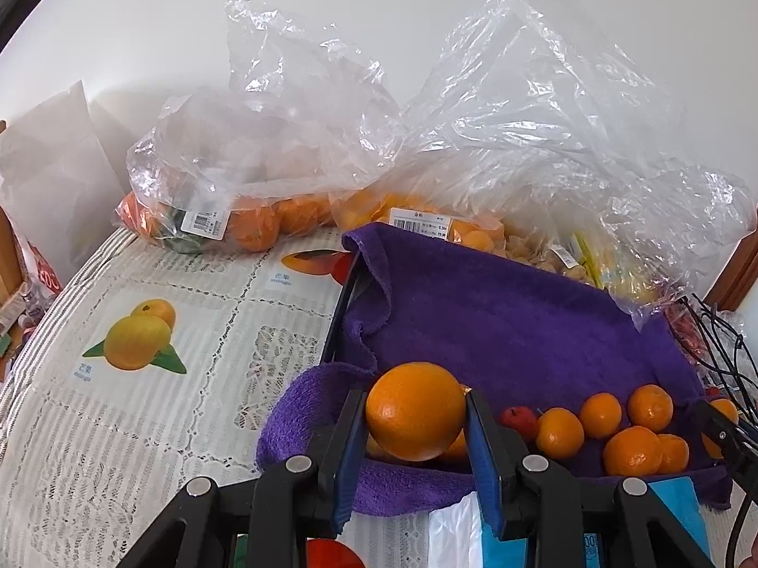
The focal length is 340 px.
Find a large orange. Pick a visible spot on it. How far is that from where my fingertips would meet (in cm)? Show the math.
Where the fingertips would meet: pixel (414, 401), depth ≈ 13.1 cm
Large orange: pixel (416, 412), depth ≈ 10.1 cm
Ahead = object depth - fingertip depth = 10.1 - 13.1 = -3.0 cm
Right of the fingertips ≈ 0.1 cm
Down from the fingertips ≈ -0.5 cm
Distance = √(ahead² + right² + down²) = √((-3.0)² + 0.1² + (-0.5)²) = 3.0 cm
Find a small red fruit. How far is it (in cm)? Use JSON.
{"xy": [520, 419], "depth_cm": 18.7}
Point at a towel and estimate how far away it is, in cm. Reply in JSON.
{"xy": [523, 335], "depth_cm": 27.7}
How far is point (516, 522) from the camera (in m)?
0.061
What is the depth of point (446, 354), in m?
0.237
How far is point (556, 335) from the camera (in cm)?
28.9
